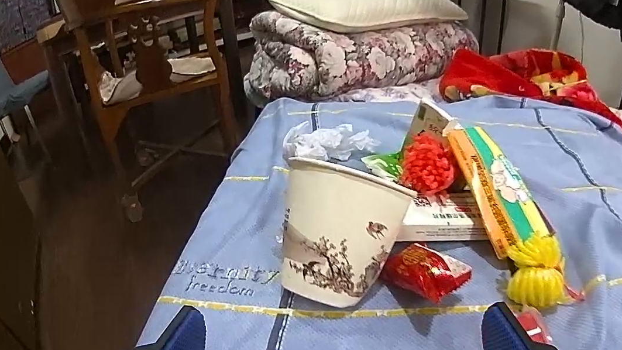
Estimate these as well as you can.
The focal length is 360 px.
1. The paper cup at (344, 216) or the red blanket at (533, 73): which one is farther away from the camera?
the red blanket
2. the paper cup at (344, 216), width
69 millimetres
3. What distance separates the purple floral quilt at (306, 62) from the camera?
954 millimetres
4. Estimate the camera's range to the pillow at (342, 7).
974 millimetres
